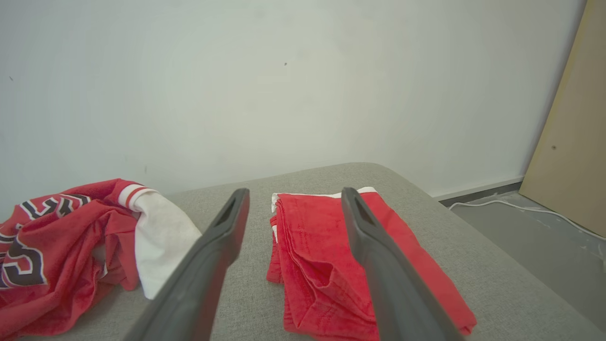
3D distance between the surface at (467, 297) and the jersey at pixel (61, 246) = 0.351 m.
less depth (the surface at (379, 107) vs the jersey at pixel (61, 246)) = The jersey at pixel (61, 246).
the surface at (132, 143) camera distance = 0.519 m.
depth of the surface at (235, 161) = 0.585 m.
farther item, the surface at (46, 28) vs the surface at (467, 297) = The surface at (46, 28).
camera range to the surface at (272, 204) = 0.272 m.
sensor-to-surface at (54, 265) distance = 0.181 m.
